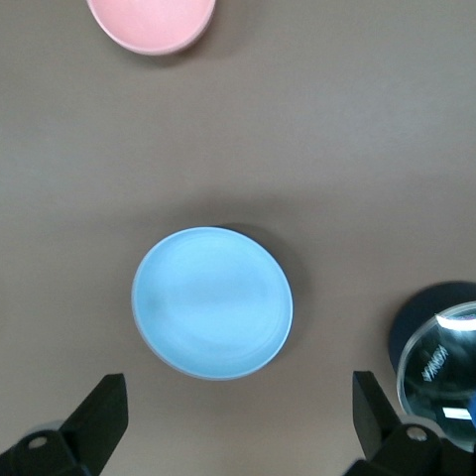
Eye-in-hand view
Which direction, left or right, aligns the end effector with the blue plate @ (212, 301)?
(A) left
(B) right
A
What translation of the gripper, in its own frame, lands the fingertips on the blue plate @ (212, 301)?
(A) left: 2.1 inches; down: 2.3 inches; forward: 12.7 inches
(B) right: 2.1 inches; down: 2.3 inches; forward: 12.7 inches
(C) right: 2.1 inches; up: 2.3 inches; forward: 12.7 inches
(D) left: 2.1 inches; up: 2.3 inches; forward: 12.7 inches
A
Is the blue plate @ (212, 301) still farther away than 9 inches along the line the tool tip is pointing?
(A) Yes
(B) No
A
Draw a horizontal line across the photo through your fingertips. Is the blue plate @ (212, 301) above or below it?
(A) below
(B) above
B
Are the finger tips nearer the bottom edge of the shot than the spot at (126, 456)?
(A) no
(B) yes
A
